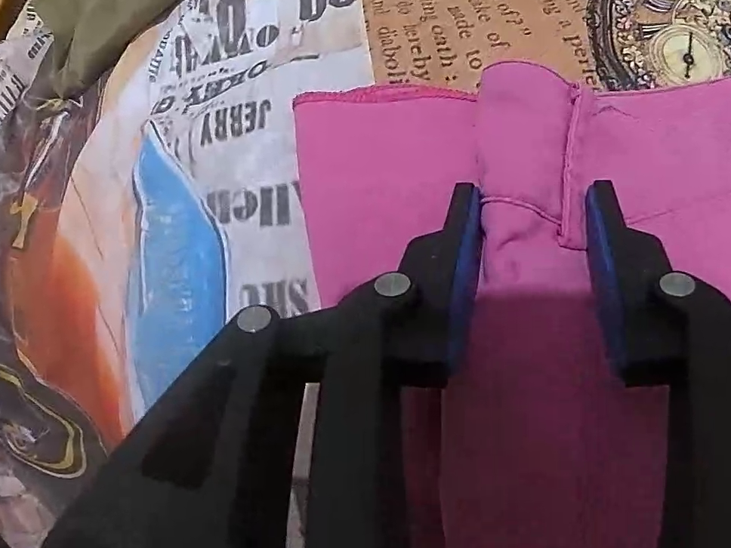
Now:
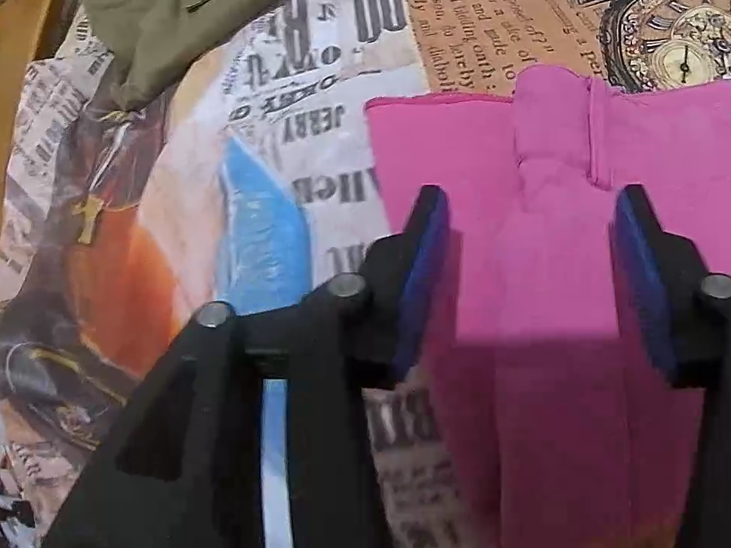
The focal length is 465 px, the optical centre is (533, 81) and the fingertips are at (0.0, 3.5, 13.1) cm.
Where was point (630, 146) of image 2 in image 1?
[614, 159]
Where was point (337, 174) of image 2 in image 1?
[258, 188]
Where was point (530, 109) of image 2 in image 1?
[495, 113]
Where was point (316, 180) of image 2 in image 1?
[235, 194]
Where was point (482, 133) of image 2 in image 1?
[436, 137]
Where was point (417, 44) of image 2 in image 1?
[365, 24]
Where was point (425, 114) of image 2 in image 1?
[365, 113]
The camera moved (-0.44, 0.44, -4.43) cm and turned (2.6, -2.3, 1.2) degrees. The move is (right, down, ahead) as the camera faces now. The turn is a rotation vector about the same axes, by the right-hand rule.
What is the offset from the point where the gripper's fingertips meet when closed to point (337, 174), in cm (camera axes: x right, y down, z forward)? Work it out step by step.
Match in image 1: (258, 188)
Lens distortion: too large to triangulate
Depth by eye ≈ 17.9 cm
Right of the camera ≈ -8.2 cm
Down from the camera ≈ 3.9 cm
Offset = (right, down, depth) − fingertips = (-8.2, 3.9, 17.9) − (0.0, 3.5, 13.1) = (-8.2, 0.4, 4.8) cm
If I closed now, would that point be between the fingertips? no
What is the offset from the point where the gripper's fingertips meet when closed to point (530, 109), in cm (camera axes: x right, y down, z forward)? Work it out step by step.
Match in image 1: (495, 113)
Lens distortion: small
Corrected for the turn = (495, 113) rotated by (-2.6, 2.3, -1.2) degrees = (515, 135)
Shift in y = 135 − 109 = 26 px
Pixels from centre = 135 − 81 = 54 px
Depth = (focal length × move down − pixels from centre × move ahead) ÷ shift = (465 × 0.44 − 54 × (-4.43)) ÷ 26 = (204.6 − (-239.22)) ÷ 26 = 443.82 ÷ 26 = 17.1 cm
Right of the camera = (x − centre x) × depth ÷ focal length = (530 − 533) × 17.1 ÷ 465 = -0.1 cm
Down from the camera = (y − centre y) × depth ÷ focal length = (109 − 81) × 17.1 ÷ 465 = 1.0 cm
Offset = (right, down, depth) − fingertips = (-0.1, 1.0, 17.1) − (0.0, 3.5, 13.1) = (-0.1, -2.5, 4.0) cm
If I closed now, would that point be between the fingertips? no
